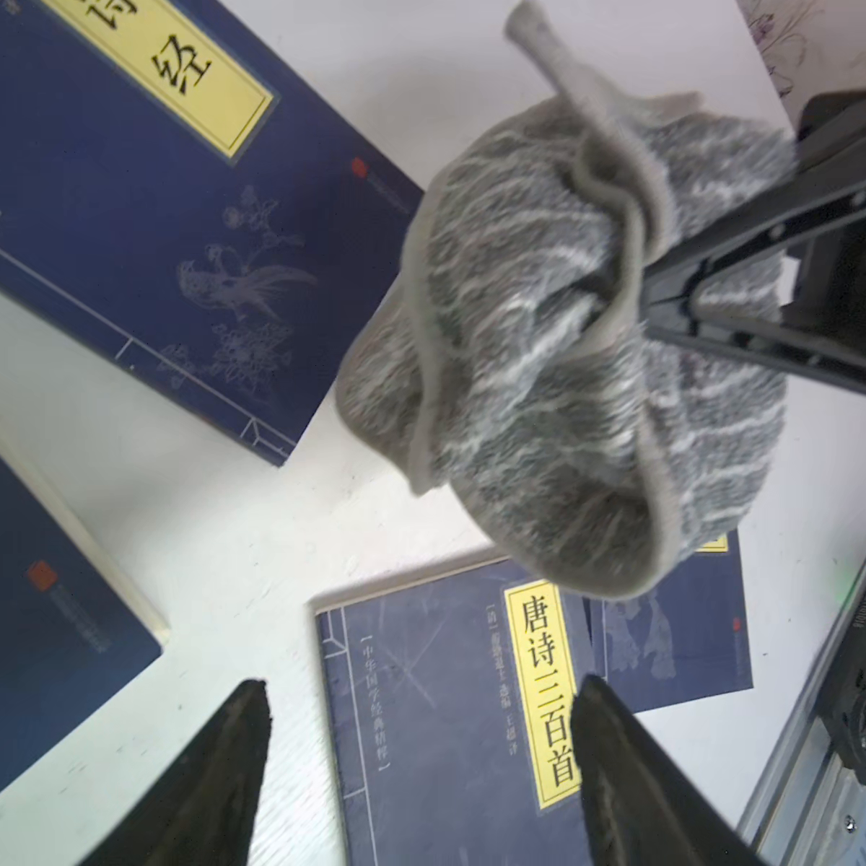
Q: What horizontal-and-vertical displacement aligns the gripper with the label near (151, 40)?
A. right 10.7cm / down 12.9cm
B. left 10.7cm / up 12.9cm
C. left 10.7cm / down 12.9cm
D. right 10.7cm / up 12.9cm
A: B
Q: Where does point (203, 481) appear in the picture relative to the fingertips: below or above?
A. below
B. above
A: B
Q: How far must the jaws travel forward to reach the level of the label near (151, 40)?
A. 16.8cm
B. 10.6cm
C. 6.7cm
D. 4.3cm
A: A
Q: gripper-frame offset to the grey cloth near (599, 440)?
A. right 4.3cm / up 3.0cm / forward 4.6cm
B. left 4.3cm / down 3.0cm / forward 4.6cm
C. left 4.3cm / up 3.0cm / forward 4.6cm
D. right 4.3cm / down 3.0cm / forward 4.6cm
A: A
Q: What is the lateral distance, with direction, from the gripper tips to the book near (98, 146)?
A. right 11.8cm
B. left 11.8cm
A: B
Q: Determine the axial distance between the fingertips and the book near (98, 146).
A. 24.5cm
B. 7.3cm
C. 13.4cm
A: C
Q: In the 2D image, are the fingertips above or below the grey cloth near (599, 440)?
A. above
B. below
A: B
